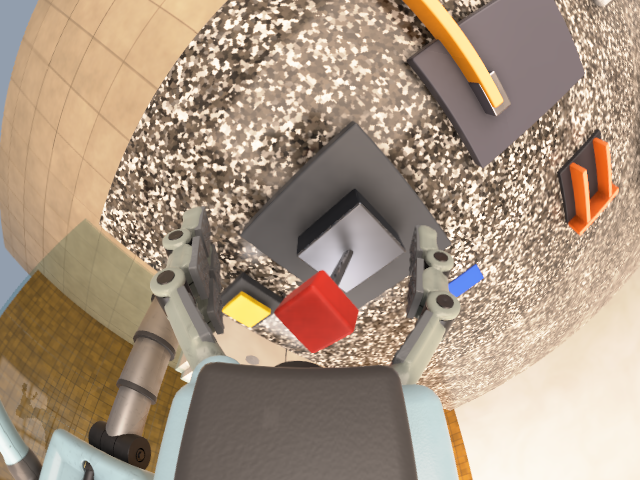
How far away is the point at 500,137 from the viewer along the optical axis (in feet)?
0.592

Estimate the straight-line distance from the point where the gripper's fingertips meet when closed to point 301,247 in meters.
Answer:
0.068

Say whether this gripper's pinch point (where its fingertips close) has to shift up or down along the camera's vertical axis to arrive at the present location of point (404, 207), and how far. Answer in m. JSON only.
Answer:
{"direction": "up", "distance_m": 0.028}

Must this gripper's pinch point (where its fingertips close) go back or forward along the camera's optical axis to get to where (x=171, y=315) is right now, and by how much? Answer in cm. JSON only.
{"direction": "back", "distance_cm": 7.1}

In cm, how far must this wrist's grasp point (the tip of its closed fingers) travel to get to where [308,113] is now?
11.0

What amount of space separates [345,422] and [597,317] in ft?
7.263

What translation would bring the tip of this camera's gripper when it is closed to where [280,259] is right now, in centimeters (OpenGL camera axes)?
(-3.4, -2.0, -10.1)

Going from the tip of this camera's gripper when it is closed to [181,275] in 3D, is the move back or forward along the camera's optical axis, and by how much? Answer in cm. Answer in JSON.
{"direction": "back", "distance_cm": 6.1}

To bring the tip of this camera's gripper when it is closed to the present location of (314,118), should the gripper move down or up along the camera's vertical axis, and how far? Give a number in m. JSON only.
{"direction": "up", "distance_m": 0.097}

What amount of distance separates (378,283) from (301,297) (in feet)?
0.573

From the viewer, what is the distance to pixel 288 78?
172 mm

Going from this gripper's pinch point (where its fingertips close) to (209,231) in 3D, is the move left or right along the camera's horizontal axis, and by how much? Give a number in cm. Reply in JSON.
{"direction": "left", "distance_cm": 5.9}

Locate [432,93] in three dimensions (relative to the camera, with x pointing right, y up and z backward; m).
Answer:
(0.093, 0.122, -0.173)

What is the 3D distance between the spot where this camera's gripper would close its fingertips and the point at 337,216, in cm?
5.8

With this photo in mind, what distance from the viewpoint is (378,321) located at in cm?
33.5

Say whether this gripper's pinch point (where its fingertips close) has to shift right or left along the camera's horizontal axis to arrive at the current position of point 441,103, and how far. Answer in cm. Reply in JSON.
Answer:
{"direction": "right", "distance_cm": 10.5}

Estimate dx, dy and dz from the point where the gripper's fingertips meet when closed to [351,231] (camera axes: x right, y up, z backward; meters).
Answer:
(0.029, 0.005, -0.052)

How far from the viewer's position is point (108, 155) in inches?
37.67

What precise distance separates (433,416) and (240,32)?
24.3 centimetres

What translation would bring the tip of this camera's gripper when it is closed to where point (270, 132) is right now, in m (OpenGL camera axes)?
(-0.036, 0.088, -0.051)
